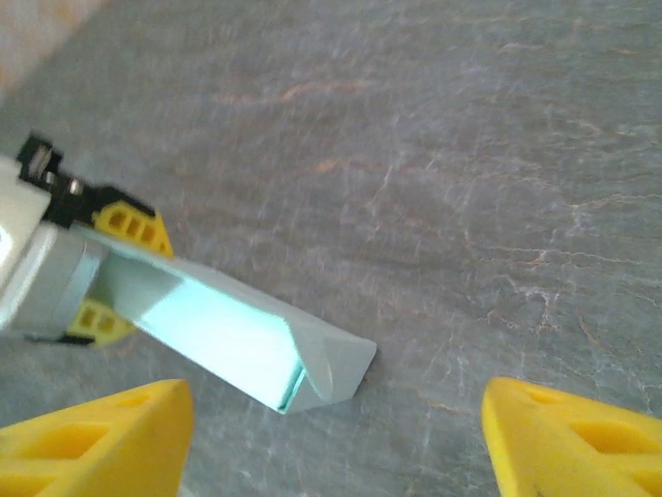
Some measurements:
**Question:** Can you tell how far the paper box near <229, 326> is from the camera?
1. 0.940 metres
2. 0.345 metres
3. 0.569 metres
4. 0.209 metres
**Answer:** 4

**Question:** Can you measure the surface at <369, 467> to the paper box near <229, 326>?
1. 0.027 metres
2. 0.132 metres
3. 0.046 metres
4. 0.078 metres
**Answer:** 2

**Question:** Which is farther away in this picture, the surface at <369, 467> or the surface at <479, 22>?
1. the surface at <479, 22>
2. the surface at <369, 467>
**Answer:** 1

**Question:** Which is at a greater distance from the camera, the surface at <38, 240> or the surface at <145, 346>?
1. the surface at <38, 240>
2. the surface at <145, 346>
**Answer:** 2

